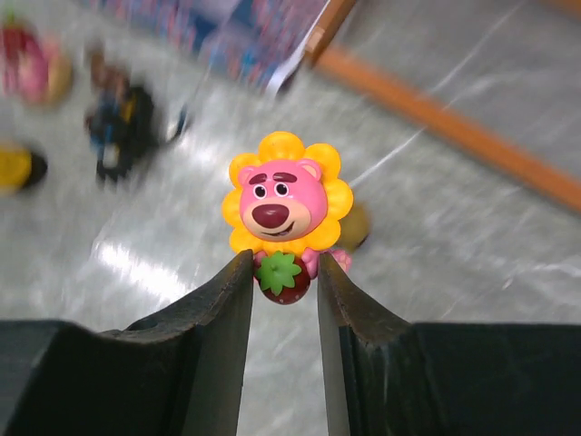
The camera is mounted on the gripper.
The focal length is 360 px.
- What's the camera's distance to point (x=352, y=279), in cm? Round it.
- 32cm.
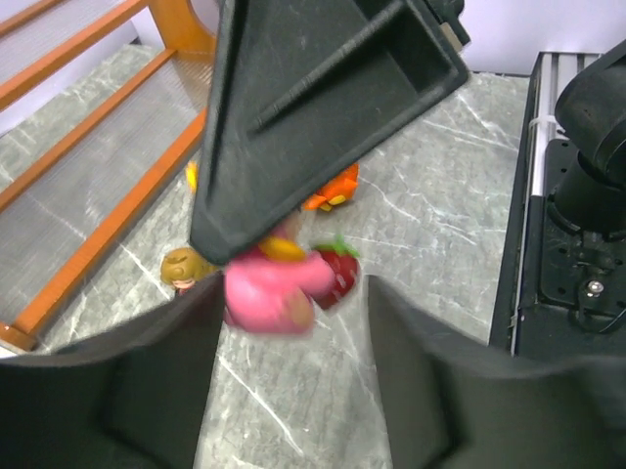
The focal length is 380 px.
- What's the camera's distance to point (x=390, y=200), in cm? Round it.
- 39cm.
